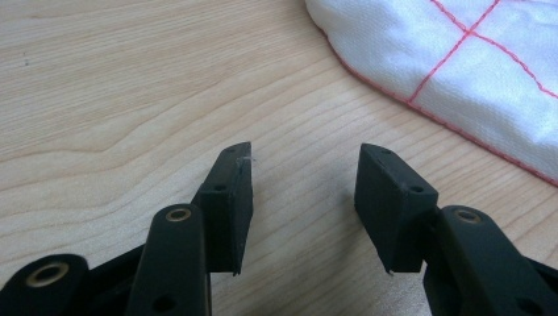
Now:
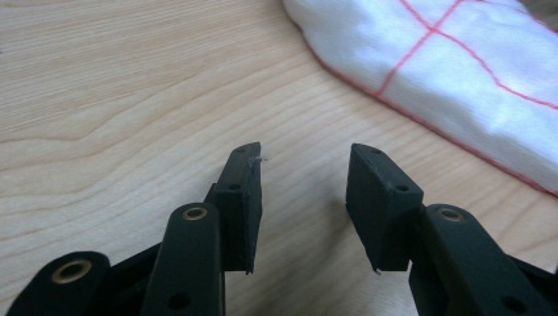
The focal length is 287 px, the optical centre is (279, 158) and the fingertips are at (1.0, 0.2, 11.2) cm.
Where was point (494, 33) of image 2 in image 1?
[536, 34]
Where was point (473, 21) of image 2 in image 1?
[513, 22]
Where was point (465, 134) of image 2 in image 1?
[506, 144]
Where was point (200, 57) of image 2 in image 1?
[222, 64]
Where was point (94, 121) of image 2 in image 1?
[118, 132]
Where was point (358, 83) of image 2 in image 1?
[388, 90]
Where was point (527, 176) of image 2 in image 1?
out of view
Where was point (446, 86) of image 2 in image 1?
[485, 92]
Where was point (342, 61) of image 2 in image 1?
[371, 66]
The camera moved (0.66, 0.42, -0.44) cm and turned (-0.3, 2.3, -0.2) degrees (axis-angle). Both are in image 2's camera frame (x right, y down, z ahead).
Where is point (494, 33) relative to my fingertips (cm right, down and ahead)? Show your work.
Match in image 1: (536, 34)
Lens distortion: small
With the camera's turn undone = (536, 34) rotated by (0.3, -2.3, 0.2) degrees = (517, 37)
Disparity in x = 517 - 494 = 23 px
Pixels from centre = 517 - 279 = 238 px
Depth = (focal length * move right - pixels from centre * move ahead) / disparity = (287 * 0.66 - 238 * (-0.44)) / 23 = (189.42 - (-104.72)) / 23 = 294.14 / 23 = 12.8 cm
Right of the camera = (x - centre x) * depth / focal length = (494 - 279) * 12.8 / 287 = 9.6 cm
Down from the camera = (y - centre y) * depth / focal length = (33 - 158) * 12.8 / 287 = -5.6 cm
Offset = (right, down, depth) - fingertips = (9.6, -5.6, 12.8) - (1.0, 0.2, 11.2) = (8.6, -5.8, 1.6) cm
Would the fingertips close on that exact spot? no
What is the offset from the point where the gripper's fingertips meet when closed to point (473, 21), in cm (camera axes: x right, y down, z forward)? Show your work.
Match in image 1: (513, 22)
Lens distortion: small
With the camera's turn undone = (513, 22) rotated by (0.3, -2.3, 0.2) degrees = (495, 25)
Disparity in x = 495 - 473 = 22 px
Pixels from centre = 495 - 279 = 216 px
Depth = (focal length * move right - pixels from centre * move ahead) / disparity = (287 * 0.66 - 216 * (-0.44)) / 22 = (189.42 - (-95.04)) / 22 = 284.46 / 22 = 12.9 cm
Right of the camera = (x - centre x) * depth / focal length = (473 - 279) * 12.9 / 287 = 8.7 cm
Down from the camera = (y - centre y) * depth / focal length = (21 - 158) * 12.9 / 287 = -6.2 cm
Offset = (right, down, depth) - fingertips = (8.7, -6.2, 12.9) - (1.0, 0.2, 11.2) = (7.7, -6.4, 1.7) cm
Would the fingertips close on that exact spot? no
